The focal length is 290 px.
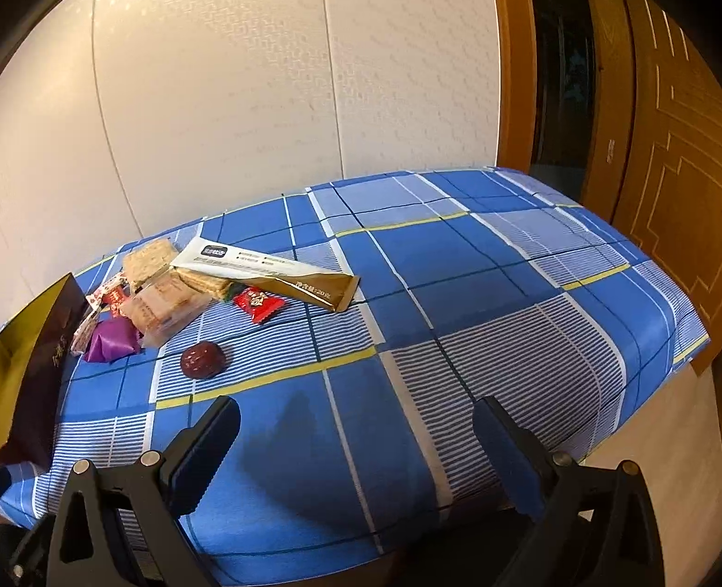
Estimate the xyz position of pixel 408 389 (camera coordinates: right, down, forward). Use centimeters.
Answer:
(2.8, 5.7, 16.0)

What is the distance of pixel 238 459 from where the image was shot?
130mm

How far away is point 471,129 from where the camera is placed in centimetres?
48.0

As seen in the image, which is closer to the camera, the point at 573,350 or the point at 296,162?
the point at 573,350

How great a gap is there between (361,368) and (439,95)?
50.7 cm

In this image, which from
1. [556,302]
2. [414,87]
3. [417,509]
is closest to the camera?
[417,509]

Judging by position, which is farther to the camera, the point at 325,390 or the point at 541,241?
the point at 541,241

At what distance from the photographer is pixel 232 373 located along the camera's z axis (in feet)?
0.581

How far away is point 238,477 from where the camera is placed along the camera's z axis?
0.399ft

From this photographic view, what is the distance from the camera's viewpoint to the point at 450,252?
0.266 metres

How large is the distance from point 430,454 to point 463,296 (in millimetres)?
129

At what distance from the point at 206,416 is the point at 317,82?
1.562 ft

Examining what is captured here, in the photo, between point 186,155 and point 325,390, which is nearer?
point 325,390

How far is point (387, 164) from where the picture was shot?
489 mm

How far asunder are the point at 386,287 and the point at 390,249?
0.056 meters

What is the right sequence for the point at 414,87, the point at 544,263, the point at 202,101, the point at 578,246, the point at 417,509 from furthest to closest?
the point at 414,87
the point at 202,101
the point at 578,246
the point at 544,263
the point at 417,509

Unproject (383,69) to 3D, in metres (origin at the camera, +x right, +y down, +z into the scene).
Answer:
(0.039, -0.382, 0.374)

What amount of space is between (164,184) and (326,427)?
0.474m

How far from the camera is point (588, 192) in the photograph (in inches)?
30.55

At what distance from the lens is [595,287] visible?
217 mm

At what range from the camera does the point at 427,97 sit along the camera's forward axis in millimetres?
423

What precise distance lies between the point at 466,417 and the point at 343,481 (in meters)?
0.076

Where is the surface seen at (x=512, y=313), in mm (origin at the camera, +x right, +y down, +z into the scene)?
(118, 14, 201)
